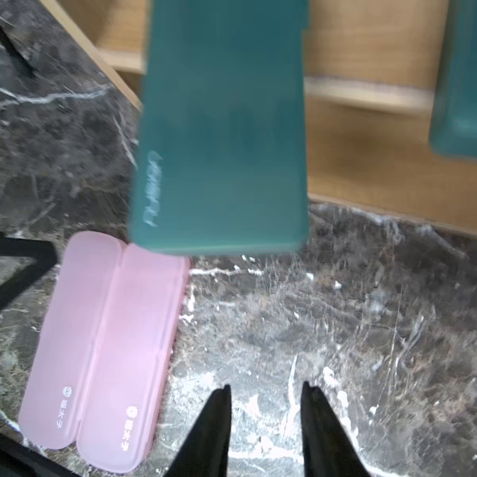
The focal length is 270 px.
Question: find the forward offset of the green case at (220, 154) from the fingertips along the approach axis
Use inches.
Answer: Estimated 1.7 in.

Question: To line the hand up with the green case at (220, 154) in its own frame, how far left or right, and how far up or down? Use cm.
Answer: Go 1.7 cm to the left and 7.0 cm up.

